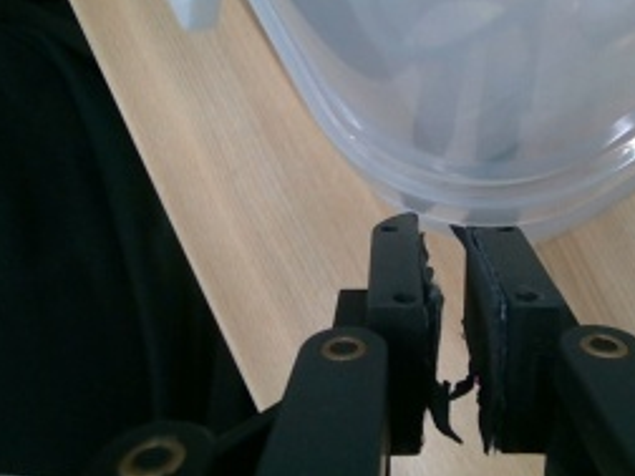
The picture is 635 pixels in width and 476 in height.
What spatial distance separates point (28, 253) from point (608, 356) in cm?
22.4

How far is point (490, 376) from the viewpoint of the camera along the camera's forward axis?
0.077 metres

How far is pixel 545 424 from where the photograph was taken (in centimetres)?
7.4

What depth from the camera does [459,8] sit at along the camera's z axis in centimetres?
21.1

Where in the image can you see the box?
(568, 41)

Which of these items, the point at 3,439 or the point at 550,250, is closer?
the point at 550,250

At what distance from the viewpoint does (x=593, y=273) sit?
0.187 meters

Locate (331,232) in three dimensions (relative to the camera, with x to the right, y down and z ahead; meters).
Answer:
(0.006, -0.002, 0.223)

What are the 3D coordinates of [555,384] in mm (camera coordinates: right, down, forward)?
(31, 19, 67)

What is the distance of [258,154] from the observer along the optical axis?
0.785 ft

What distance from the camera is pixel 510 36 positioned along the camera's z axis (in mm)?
205

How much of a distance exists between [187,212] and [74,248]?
47 millimetres

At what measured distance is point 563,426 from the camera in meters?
0.069

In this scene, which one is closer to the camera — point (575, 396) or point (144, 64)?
point (575, 396)

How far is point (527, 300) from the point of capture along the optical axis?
0.077 meters

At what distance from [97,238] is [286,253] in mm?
84

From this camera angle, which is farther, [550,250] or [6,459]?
[6,459]

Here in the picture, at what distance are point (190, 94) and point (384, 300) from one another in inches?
7.97
